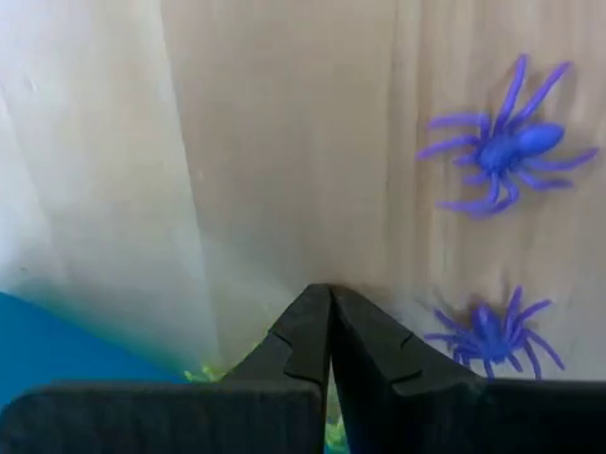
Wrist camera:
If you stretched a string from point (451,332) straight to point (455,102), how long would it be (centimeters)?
5.6 cm
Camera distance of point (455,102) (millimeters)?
Estimated at 81 mm.
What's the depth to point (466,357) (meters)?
Estimated at 0.106 m.
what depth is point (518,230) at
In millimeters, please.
About 90 mm.
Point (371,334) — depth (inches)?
Around 2.9 in.
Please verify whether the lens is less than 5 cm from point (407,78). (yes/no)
no
